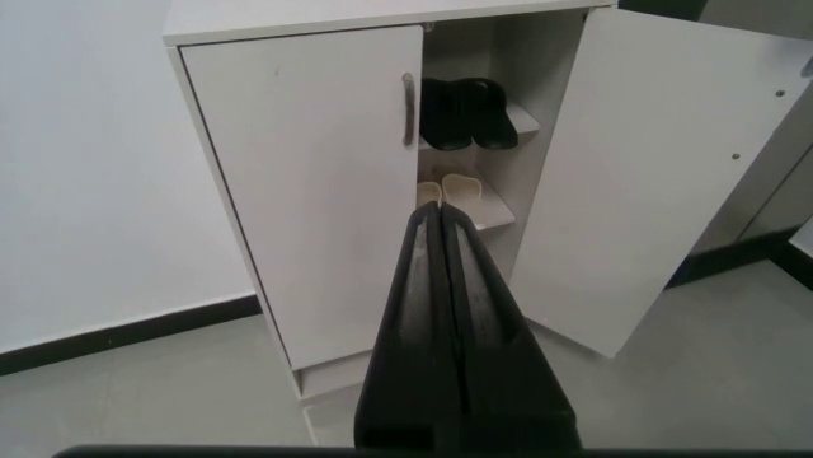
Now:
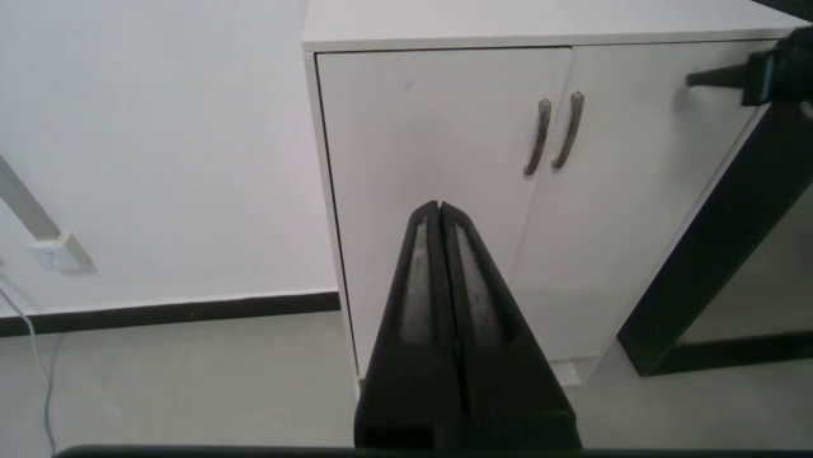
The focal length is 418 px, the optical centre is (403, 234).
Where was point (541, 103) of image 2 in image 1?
[404, 78]
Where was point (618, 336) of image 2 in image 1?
hidden
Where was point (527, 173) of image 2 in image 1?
[406, 144]
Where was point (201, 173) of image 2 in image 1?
[95, 189]
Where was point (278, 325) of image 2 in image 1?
[206, 337]
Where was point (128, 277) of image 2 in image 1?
[28, 312]
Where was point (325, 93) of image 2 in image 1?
[195, 84]
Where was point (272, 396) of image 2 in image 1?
[207, 408]
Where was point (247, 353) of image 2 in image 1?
[175, 370]
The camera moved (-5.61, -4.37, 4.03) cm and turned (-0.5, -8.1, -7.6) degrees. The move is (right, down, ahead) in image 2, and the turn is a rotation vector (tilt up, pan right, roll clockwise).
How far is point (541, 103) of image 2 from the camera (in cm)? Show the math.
In image 1: (404, 78)
Lens distortion: small
Corrected for the turn = (404, 78) rotated by (0.5, 8.1, 7.6) degrees = (485, 77)
Shift in x = 485 − 541 = -56 px
Pixels from centre = 485 − 403 = 82 px
Depth = (focal length × move right − pixels from centre × move ahead) ÷ shift = (418 × (-5.61) − 82 × 4.03) ÷ (-56) = (-2344.98 − 330.46) ÷ (-56) = -2675.44 ÷ (-56) = 47.8 cm
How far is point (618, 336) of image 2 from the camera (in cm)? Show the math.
In image 1: hidden, so can't triangulate
Depth ≈ 114.3 cm
